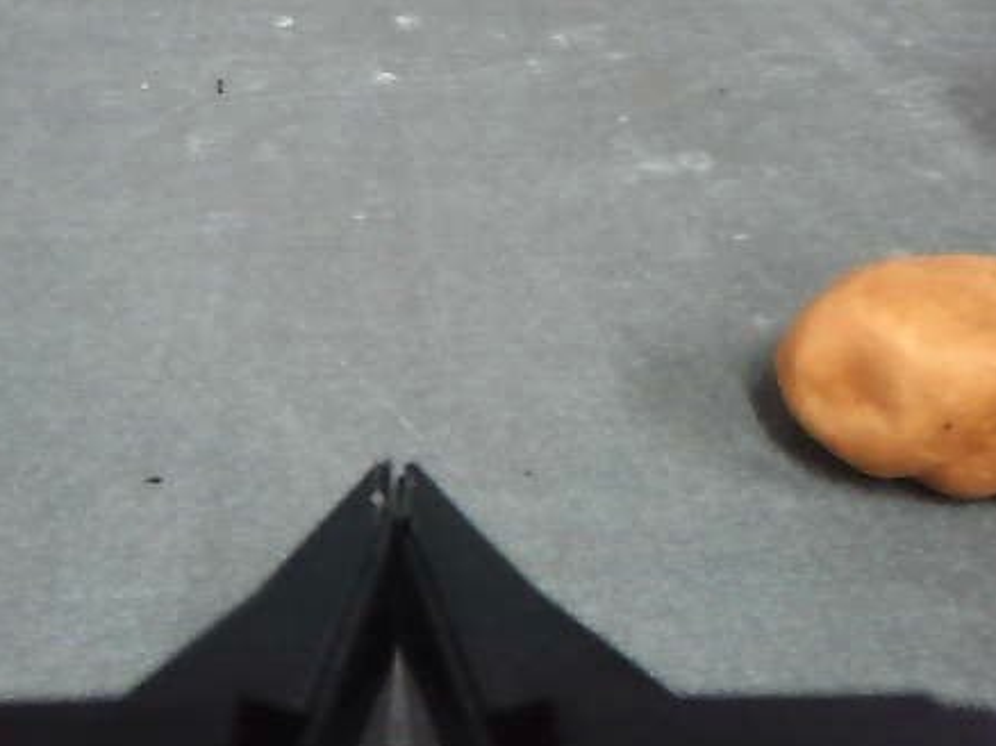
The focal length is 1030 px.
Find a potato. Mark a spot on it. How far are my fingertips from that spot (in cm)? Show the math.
Where the fingertips would meet: at (393, 498), depth ≈ 13.3 cm
Potato: at (951, 376), depth ≈ 24.4 cm
Forward = object depth − fingertip depth = 24.4 − 13.3 = 11.1 cm
Right of the fingertips ≈ 13.1 cm
Down from the fingertips ≈ -0.7 cm
Distance = √(forward² + right² + down²) = √(11.1² + 13.1² + (-0.7)²) = 17.2 cm
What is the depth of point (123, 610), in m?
0.241
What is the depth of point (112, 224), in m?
0.377
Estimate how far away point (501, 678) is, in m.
0.081
